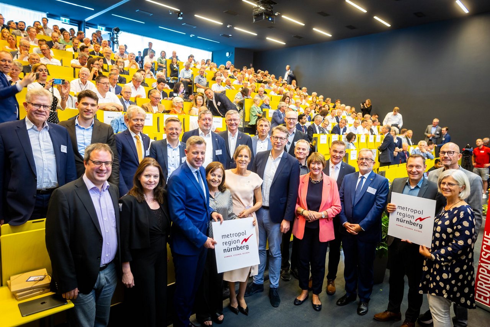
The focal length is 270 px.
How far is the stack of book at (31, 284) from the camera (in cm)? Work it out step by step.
Opposite edges: (9, 288), (51, 277)
Actual size ≈ 28.1 cm
Size in the image = sqrt((51 - 9)^2 + (288 - 277)^2) = 43 px
Distance = focal length * actual size / size in the image = 270 * 28.1 / 43 = 176.4 cm
